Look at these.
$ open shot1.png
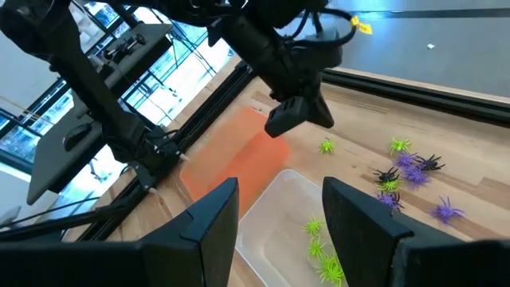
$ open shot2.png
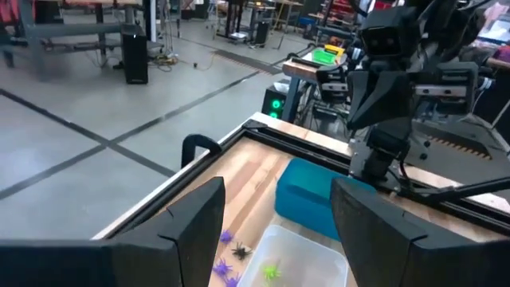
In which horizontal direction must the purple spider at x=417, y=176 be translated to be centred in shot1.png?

Left.

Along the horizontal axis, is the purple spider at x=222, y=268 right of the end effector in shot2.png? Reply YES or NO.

NO.

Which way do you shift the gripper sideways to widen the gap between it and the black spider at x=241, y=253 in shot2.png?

Right.

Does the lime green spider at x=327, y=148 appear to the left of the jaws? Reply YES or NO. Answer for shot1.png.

NO.

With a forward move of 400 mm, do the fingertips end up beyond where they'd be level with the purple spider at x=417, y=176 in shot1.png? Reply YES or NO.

YES.

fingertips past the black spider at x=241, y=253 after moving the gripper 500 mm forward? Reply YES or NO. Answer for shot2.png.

YES.

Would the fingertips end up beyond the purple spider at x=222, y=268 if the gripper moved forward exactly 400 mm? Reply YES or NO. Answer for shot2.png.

YES.

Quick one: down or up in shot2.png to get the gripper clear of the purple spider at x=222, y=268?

Up.

